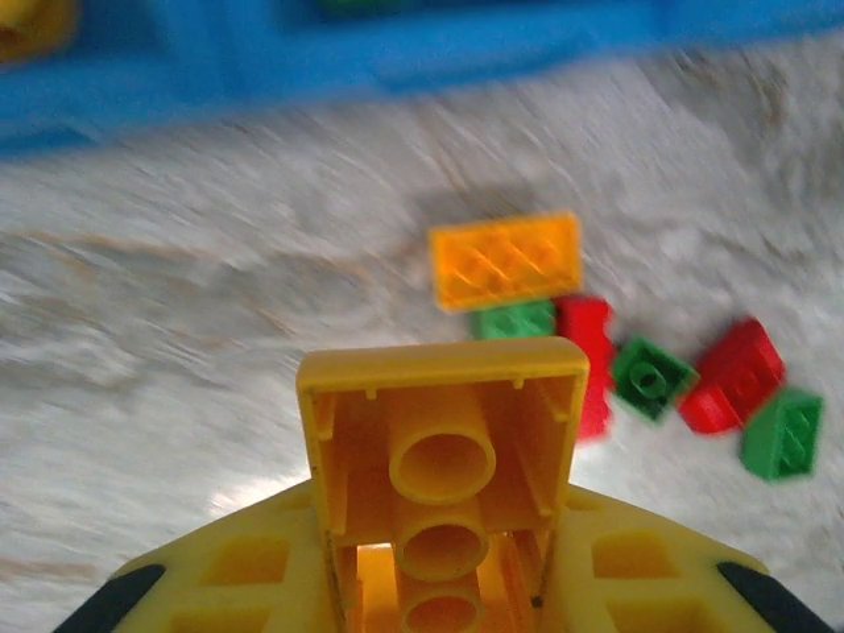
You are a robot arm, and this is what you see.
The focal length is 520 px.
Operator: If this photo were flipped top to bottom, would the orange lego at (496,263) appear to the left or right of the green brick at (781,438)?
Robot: left
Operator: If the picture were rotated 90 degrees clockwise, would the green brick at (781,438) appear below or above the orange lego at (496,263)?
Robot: below
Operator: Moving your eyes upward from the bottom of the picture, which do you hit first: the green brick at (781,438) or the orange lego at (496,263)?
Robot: the green brick
